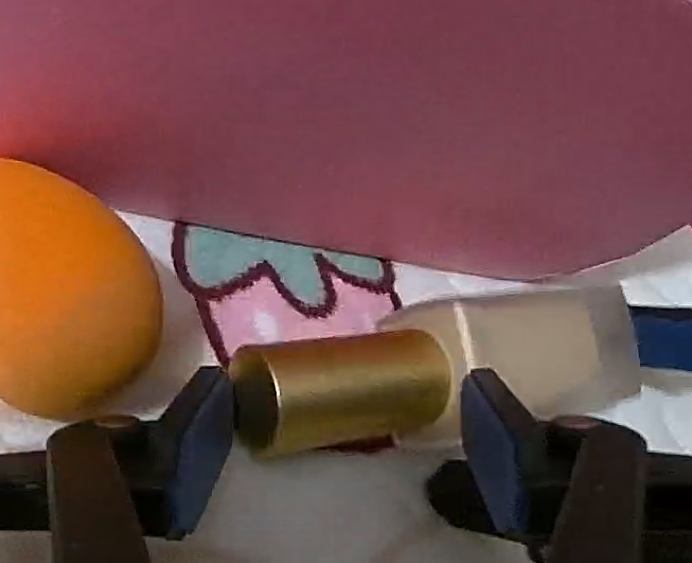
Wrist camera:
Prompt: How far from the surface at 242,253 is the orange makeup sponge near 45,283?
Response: 2.7 in

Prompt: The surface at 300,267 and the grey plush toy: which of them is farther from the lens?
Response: The camera can't see the grey plush toy from here.

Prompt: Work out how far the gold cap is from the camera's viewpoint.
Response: 6.2 in

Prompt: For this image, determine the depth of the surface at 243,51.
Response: 4.9 in

